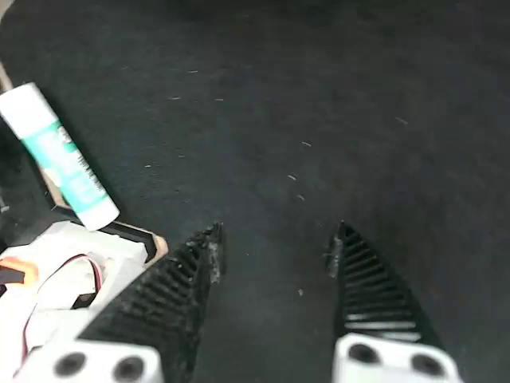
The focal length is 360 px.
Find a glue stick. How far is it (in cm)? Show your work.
Position in the image: (60, 155)
Edges: (41, 169), (75, 144)
Size in the image = √((75 - 41)² + (169 - 144)²) = 42 px
Real size ≈ 2.1 cm
Distance = focal length · real size / size in the image = 360 · 2.1 / 42 = 18.0 cm
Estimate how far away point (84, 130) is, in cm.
19.7
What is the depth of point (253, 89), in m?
0.19
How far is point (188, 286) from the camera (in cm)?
10.2
